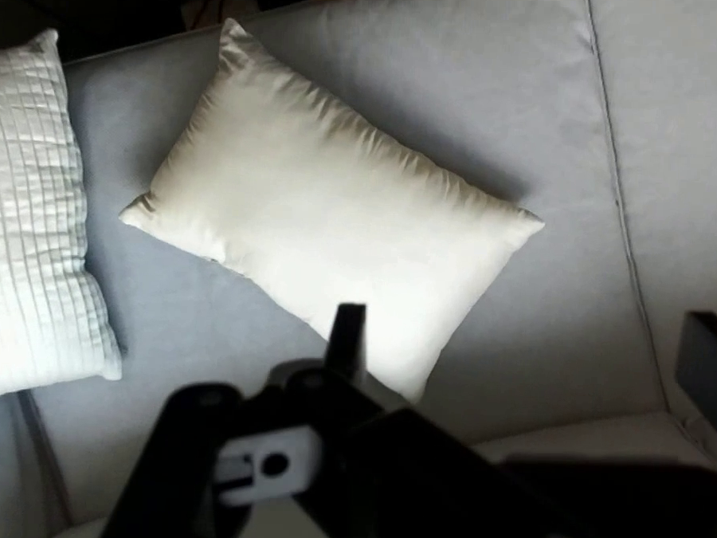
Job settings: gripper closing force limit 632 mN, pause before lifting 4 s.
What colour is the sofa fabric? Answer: Grey
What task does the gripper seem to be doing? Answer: Picking up or arranging cushions
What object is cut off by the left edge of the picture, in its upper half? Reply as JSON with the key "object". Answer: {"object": "pillow"}
How far from the camera would you say the surface at column 397, row 384 is, in centimetres? Just the number. Answer: 69.7
I need to know which of the surface at column 403, row 194 and the surface at column 549, row 259 is farther from the camera. Answer: surface at column 549, row 259
What's the distance from my viewpoint to the surface at column 483, row 430, in centimetres? Just the number. Answer: 79.2
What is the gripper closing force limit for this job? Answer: The gripper closing force limit is 632 mN.
Where along the depth axis is the pillow seen at column 334, row 186, counting from the camera, in centimetres? Just the number. Answer: 63.8
